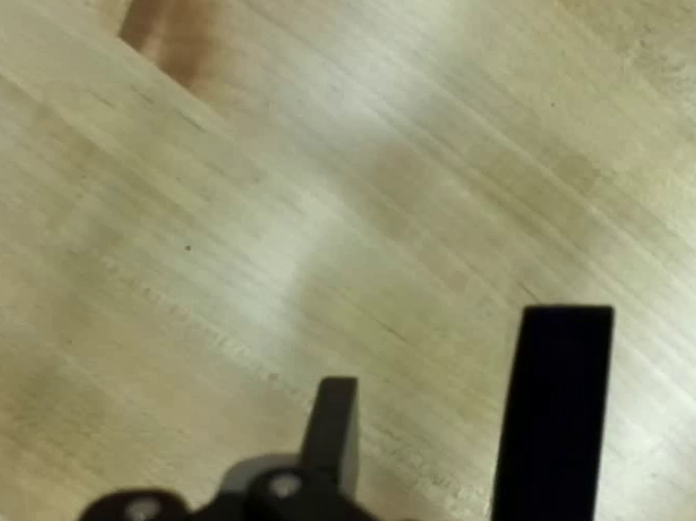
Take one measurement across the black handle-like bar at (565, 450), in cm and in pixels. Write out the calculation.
Actual size ≈ 1.9 cm
Edge pixels: (500, 443), (601, 454)
Size in pixels = √((601 - 500)² + (454 - 443)²) = 102 px
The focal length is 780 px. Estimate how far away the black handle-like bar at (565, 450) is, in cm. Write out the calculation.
Depth = focal length × actual size / size in pixels = 780 × 1.9 / 102 = 14.5 cm
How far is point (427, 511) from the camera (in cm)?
23.7
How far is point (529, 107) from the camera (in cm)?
21.5
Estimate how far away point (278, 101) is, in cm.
21.2
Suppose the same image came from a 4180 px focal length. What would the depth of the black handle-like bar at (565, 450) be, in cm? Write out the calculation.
Depth = focal length × actual size / size in pixels = 4180 × 1.9 / 102 = 77.9 cm
